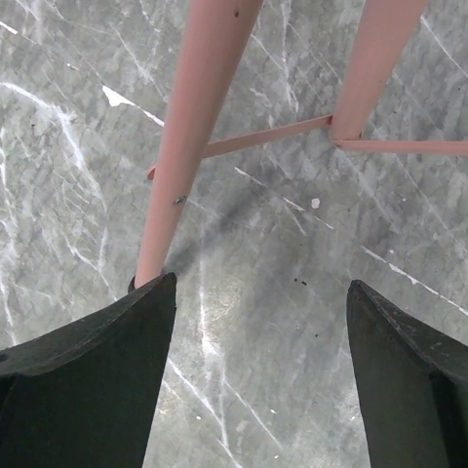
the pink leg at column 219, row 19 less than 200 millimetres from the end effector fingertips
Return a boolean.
True
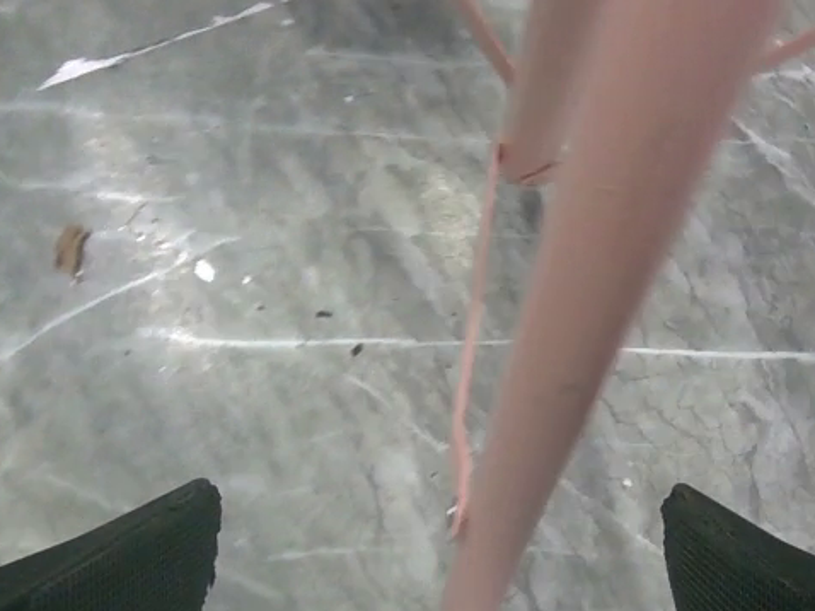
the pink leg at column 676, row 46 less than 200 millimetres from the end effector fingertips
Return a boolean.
True
